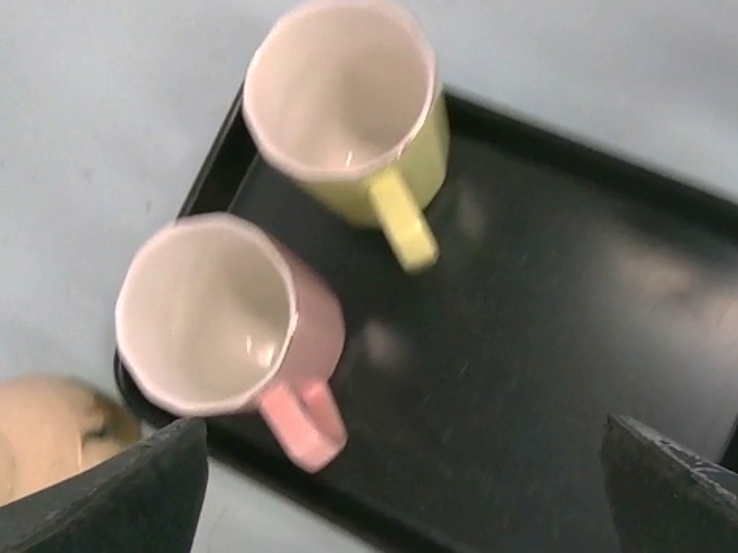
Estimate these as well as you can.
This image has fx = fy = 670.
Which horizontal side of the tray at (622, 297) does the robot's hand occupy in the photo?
Left.
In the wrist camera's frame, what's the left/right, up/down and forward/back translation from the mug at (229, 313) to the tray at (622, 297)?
7.9 in to the right, 0.4 in up and 1.5 in forward.
